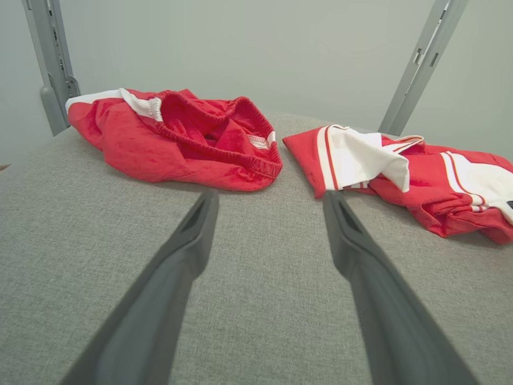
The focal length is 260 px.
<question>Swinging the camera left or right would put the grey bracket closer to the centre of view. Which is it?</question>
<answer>right</answer>
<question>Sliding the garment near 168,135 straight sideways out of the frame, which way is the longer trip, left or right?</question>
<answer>right</answer>
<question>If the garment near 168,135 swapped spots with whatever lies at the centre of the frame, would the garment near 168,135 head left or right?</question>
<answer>right</answer>
